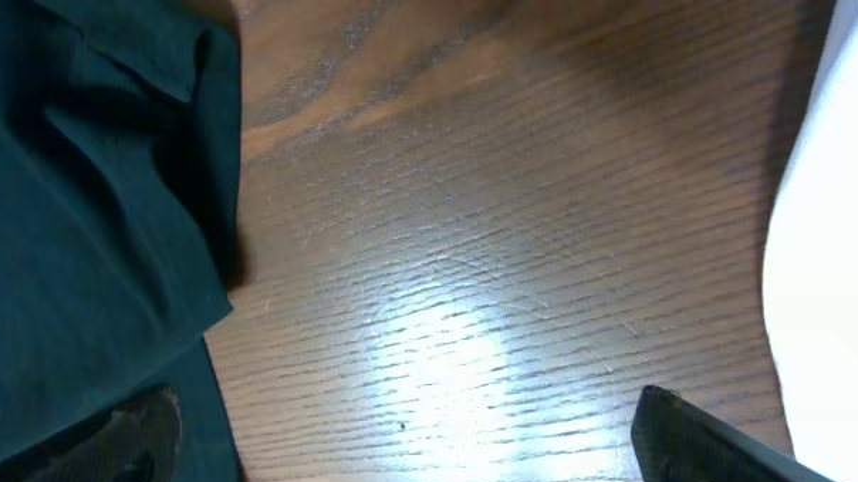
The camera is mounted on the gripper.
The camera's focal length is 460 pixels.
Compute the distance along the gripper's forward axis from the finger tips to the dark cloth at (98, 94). 132 millimeters.
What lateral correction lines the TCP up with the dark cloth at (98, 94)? Left by 131 millimeters.
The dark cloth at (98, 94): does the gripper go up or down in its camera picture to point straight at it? Up.
